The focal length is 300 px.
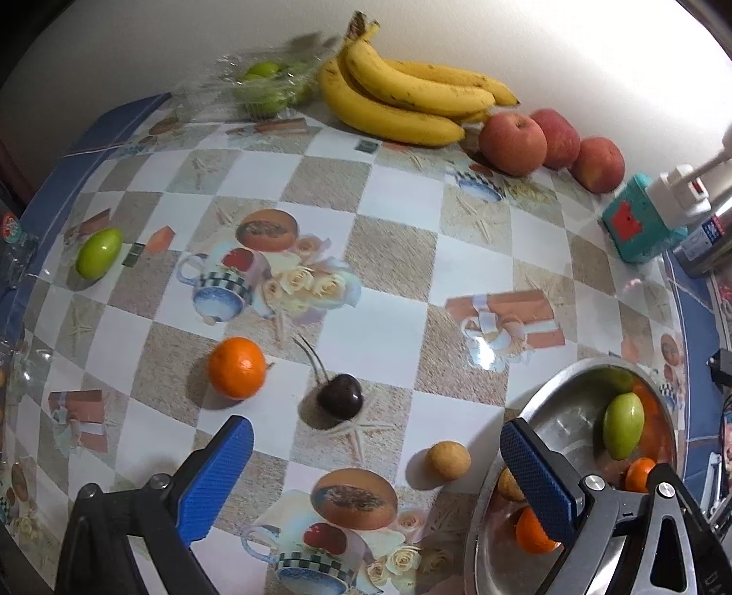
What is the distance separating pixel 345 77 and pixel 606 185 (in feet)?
1.108

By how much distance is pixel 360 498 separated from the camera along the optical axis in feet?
0.494

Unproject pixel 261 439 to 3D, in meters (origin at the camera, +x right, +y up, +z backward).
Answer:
(-0.066, -0.087, -0.162)

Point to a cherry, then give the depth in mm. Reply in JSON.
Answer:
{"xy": [340, 395], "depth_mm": 159}

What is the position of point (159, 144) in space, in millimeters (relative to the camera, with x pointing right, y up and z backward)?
(-262, 205, -277)

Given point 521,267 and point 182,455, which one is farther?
point 521,267

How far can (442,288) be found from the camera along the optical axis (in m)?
0.212

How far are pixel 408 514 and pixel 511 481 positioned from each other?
68 millimetres

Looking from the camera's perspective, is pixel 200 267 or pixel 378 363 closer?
pixel 378 363

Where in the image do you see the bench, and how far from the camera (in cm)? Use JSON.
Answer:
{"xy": [394, 222], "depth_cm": 23.3}

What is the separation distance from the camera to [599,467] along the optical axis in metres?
0.158

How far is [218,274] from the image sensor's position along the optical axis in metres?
0.207

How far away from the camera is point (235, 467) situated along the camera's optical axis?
87 millimetres

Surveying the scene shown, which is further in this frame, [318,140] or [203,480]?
[318,140]

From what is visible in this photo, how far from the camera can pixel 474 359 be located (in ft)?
0.630

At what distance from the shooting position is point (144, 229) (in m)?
0.223

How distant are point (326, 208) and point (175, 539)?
23.2 centimetres

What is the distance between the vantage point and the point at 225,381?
0.487 feet

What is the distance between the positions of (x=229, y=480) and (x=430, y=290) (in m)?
0.174
